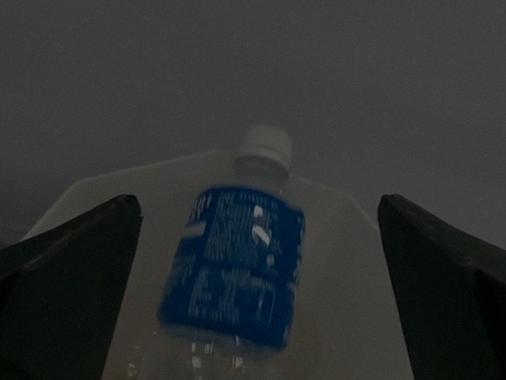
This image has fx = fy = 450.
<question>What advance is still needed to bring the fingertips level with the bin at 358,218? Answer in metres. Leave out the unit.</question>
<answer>0.06</answer>
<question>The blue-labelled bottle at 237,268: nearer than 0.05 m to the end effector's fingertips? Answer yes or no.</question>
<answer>No</answer>
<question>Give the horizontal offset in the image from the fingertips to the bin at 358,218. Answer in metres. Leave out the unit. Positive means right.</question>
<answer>+0.06</answer>
